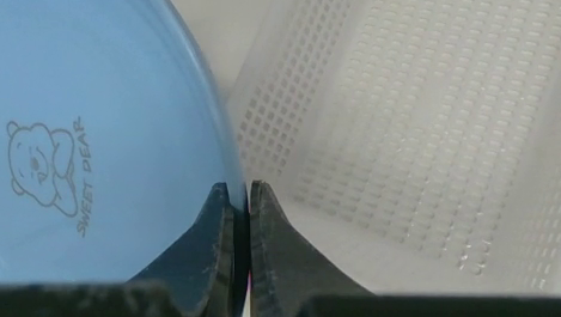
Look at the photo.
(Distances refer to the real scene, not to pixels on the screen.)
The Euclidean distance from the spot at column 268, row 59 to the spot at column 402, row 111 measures 137 mm.
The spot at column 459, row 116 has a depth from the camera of 462 mm.
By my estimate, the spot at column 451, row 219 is 445 mm from the camera.
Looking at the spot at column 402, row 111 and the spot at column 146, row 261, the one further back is the spot at column 402, row 111.
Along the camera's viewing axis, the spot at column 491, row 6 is 478 mm out.
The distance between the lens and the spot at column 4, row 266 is 194 mm.
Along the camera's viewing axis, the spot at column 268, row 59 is 429 mm out.
